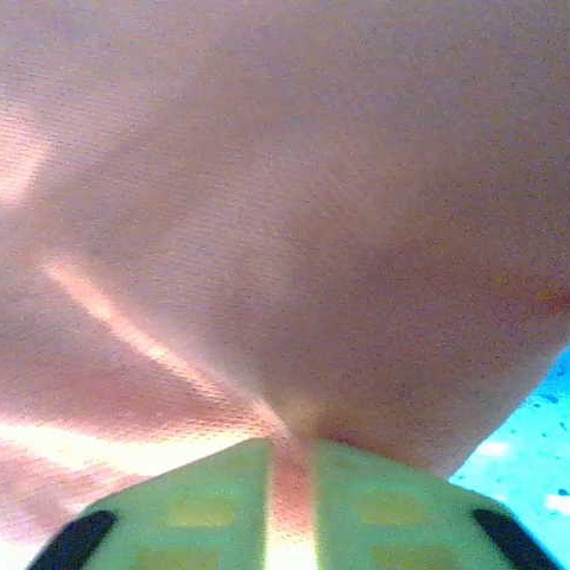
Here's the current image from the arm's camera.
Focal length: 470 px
Give the distance from the end effector fingertips to the cloth at column 293, row 457.
0.3 in
